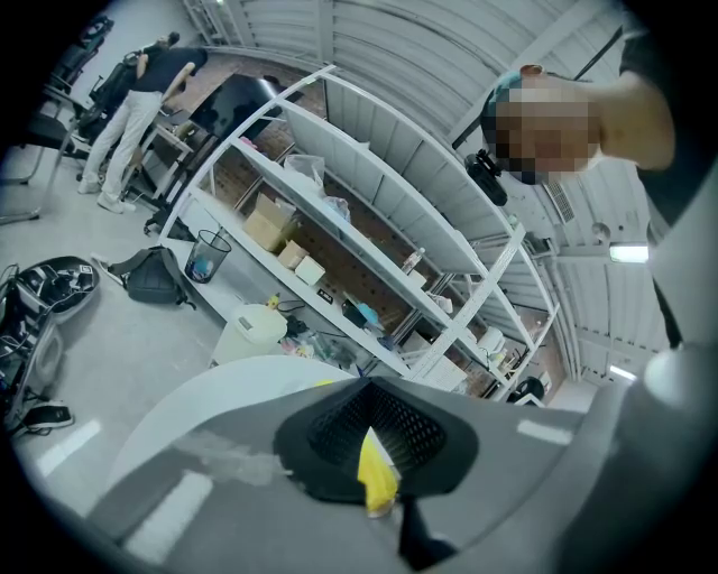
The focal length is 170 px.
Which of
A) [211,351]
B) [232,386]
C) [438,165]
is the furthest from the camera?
[438,165]

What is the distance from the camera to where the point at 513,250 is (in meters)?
0.935

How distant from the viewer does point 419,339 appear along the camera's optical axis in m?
1.368

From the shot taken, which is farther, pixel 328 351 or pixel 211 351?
pixel 328 351

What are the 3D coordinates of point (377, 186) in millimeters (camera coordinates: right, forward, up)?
(105, 1026, 695)

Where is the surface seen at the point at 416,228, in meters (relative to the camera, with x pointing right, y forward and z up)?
(0.409, 1.183, 0.462)

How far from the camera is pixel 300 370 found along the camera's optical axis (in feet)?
0.773

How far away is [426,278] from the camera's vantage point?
1.523 m

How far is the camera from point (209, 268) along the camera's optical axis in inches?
31.25

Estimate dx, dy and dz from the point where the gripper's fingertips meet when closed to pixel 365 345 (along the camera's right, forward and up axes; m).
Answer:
(0.011, 0.795, -0.255)

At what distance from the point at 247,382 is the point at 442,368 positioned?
117.0 centimetres

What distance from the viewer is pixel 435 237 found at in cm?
106.7

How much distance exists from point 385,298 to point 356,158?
44.13 inches

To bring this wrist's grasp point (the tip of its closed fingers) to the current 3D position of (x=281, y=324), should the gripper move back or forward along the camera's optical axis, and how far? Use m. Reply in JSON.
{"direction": "forward", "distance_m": 0.667}

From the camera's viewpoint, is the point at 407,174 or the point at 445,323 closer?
the point at 445,323

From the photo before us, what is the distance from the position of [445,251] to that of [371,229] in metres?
0.655

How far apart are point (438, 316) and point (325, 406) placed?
3.239 ft

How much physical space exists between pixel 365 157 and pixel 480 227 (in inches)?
40.85

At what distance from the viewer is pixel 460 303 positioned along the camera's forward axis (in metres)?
1.560

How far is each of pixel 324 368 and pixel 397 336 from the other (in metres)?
1.276

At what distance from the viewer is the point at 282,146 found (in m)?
1.252

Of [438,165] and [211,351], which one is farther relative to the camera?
[438,165]

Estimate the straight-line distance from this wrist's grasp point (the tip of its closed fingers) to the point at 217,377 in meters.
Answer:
0.157

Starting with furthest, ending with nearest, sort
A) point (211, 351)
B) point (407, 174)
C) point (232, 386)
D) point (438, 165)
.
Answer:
point (407, 174), point (438, 165), point (211, 351), point (232, 386)

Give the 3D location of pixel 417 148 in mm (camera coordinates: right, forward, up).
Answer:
(390, 941, 988)

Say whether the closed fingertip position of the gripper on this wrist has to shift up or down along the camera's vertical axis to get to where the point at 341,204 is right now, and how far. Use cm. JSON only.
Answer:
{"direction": "up", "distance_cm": 52.5}

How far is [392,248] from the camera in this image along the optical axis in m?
1.471
